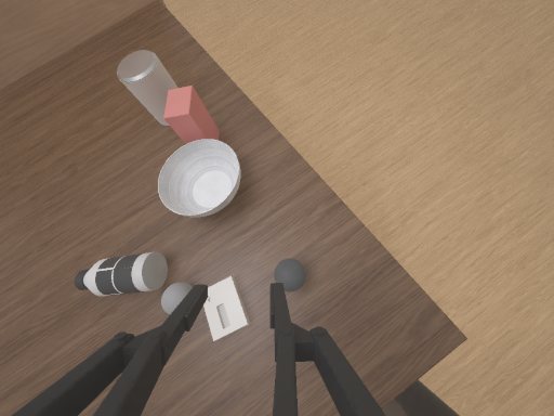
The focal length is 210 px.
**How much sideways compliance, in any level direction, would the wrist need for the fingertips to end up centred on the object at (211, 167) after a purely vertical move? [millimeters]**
200 millimetres

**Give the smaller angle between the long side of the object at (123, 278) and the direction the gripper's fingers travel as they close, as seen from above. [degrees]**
5 deg

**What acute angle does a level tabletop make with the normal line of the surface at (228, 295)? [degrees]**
90 deg

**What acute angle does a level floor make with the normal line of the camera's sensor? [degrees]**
67 deg

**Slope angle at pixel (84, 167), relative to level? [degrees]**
0 deg

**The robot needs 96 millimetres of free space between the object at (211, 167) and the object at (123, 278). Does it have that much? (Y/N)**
N

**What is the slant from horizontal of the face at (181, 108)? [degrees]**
1 deg

